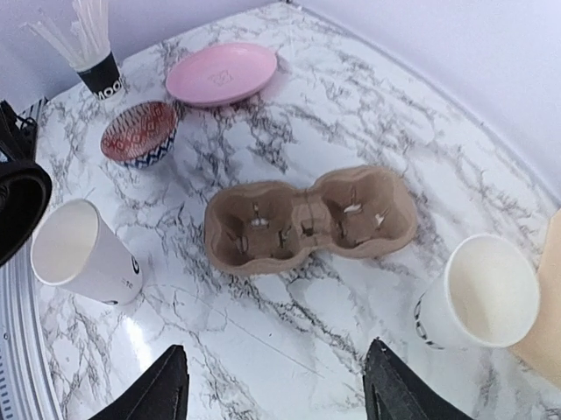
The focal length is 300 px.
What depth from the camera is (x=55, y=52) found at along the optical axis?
544 millimetres

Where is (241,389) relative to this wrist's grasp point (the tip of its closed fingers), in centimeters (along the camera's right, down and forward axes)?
(-3.1, 12.0, 15.6)

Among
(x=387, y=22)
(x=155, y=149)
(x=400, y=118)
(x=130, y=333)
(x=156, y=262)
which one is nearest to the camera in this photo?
(x=130, y=333)

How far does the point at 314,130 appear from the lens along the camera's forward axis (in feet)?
1.36

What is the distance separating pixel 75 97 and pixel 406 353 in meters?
0.78

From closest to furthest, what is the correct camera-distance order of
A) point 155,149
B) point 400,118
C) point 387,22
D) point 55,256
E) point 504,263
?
point 504,263
point 55,256
point 155,149
point 400,118
point 387,22

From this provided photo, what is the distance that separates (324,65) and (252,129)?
0.691 ft

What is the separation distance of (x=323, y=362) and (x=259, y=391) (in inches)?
2.58

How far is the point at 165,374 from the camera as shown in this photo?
0.07 metres

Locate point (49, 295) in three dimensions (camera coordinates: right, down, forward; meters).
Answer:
(-0.296, 0.116, 0.314)

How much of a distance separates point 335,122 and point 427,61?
0.25 metres

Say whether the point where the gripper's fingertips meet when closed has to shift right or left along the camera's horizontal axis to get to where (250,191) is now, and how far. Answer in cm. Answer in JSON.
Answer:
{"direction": "left", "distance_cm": 2.5}

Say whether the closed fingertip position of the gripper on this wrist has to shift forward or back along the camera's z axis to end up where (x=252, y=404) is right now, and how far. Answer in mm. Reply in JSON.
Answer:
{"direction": "forward", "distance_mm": 148}

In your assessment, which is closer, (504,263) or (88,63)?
(504,263)

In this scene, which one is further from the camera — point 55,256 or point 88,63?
point 88,63

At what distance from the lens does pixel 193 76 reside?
0.52 meters

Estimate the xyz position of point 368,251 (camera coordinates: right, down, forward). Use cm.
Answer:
(8.7, 4.0, 26.7)

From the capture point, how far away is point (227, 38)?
1.996ft

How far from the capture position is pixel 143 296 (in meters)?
0.31

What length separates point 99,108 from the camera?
521 mm

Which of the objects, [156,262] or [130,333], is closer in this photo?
[130,333]

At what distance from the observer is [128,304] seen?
30.3cm

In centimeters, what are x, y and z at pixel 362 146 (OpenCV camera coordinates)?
(12.1, -8.3, 39.3)

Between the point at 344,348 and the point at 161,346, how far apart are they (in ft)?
0.60

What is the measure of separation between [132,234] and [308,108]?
0.31m

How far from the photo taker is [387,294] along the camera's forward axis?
0.938ft

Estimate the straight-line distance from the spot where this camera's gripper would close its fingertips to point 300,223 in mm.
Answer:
203
